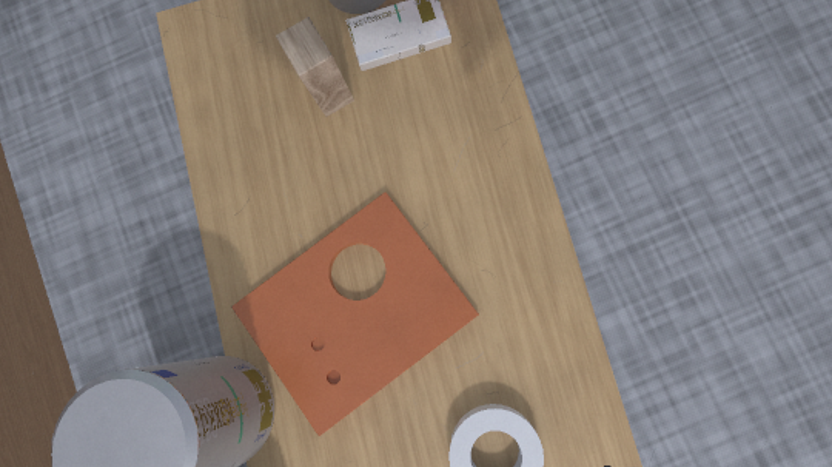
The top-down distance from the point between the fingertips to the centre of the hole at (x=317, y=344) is 8.3 centimeters.
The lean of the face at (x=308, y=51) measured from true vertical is 90°.
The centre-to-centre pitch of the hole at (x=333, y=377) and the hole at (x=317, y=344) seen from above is 2.4 centimeters.
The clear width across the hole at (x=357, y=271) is 4.0 centimeters.
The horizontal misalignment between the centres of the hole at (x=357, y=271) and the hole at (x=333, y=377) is 7.2 centimeters.
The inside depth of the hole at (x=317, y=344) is 0.3 centimeters.
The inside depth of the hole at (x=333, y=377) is 0.5 centimeters.
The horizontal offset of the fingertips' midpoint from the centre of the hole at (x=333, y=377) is 6.9 centimeters.
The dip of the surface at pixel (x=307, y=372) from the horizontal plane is 0°.
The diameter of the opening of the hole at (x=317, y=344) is 0.9 centimeters.
